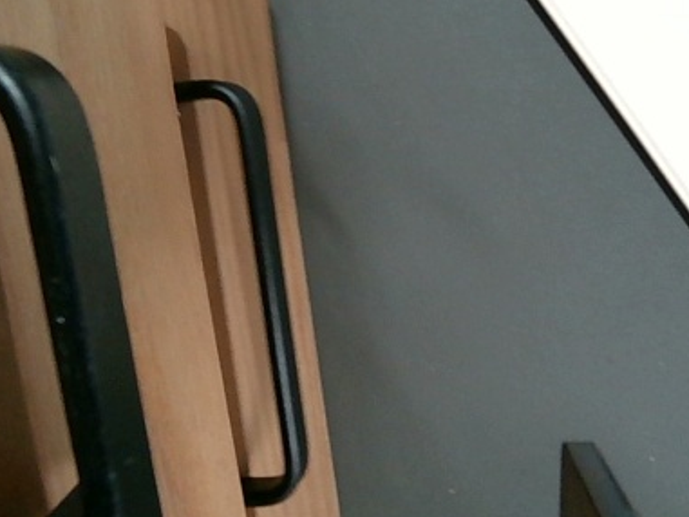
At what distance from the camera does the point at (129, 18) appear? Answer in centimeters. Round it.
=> Around 21 centimetres.
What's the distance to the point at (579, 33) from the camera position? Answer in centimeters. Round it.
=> Around 34 centimetres.
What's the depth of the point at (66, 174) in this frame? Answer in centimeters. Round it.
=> Looks like 12 centimetres.
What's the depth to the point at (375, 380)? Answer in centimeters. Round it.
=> Maybe 41 centimetres.
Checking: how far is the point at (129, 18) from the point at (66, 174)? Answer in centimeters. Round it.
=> Roughly 11 centimetres.
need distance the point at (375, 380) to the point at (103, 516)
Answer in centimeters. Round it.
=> Looks like 29 centimetres.
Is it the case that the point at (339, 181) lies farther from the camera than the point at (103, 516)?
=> Yes.
